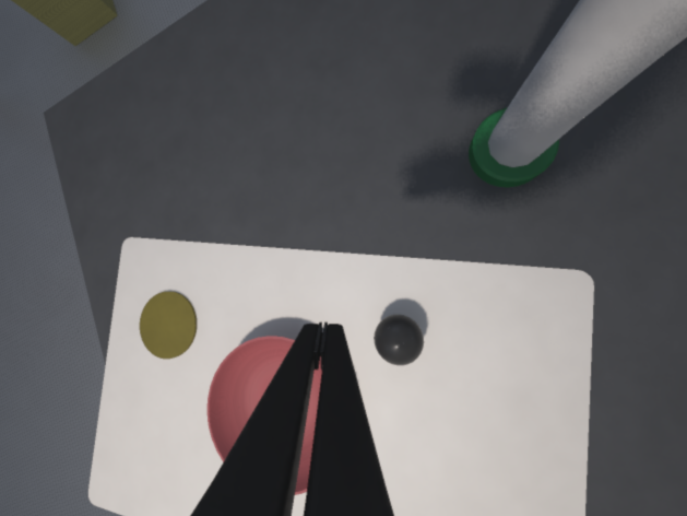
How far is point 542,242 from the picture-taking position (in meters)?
0.299

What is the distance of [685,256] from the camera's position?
0.269 meters

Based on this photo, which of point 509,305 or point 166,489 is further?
point 166,489

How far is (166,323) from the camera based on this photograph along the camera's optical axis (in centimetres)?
39.3

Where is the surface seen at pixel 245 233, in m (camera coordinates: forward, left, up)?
(0.383, 0.146, 0.037)

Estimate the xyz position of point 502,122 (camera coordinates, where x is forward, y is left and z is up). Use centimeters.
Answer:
(25.7, -16.0, 13.6)

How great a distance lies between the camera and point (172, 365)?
1.280ft

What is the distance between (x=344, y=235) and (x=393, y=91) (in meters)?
0.208

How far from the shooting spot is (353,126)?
36.0 cm

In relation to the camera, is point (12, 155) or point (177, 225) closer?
point (177, 225)

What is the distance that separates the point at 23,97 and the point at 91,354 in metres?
1.511

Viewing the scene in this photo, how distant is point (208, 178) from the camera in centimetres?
40.4

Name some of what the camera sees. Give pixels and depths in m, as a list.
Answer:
- coaster (168, 325): 0.392 m
- ball (399, 340): 0.269 m

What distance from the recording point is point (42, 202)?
1372 mm

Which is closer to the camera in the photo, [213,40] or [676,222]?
[676,222]

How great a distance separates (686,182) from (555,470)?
0.343 meters

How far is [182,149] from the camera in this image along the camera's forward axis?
419mm

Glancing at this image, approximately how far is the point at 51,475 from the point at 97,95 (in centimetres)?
178.8
